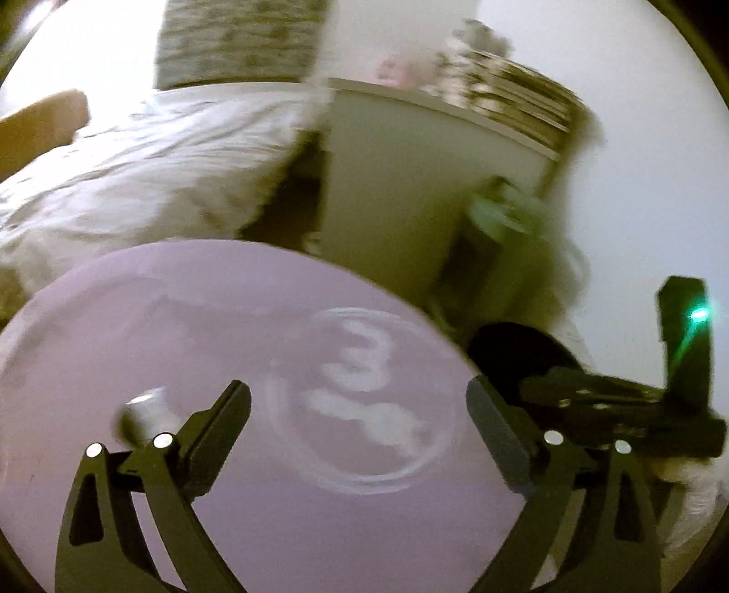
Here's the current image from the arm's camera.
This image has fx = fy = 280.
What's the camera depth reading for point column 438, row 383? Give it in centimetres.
21.2
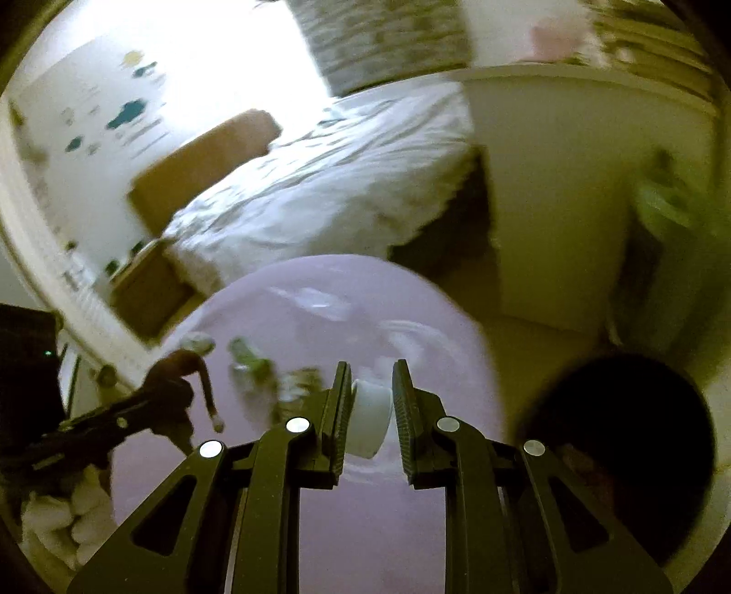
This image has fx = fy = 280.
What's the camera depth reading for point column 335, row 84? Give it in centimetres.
172.9
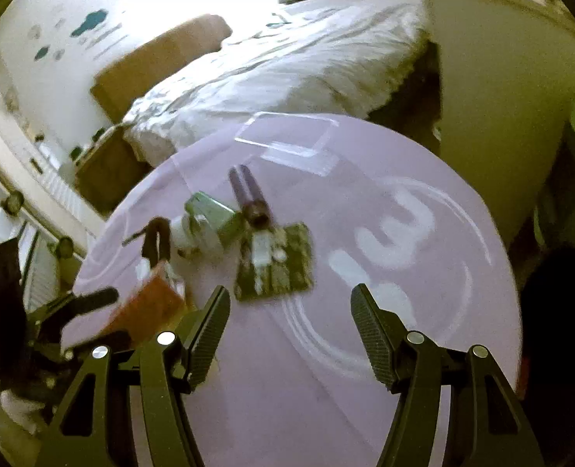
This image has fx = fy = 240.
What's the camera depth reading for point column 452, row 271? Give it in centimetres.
13.4
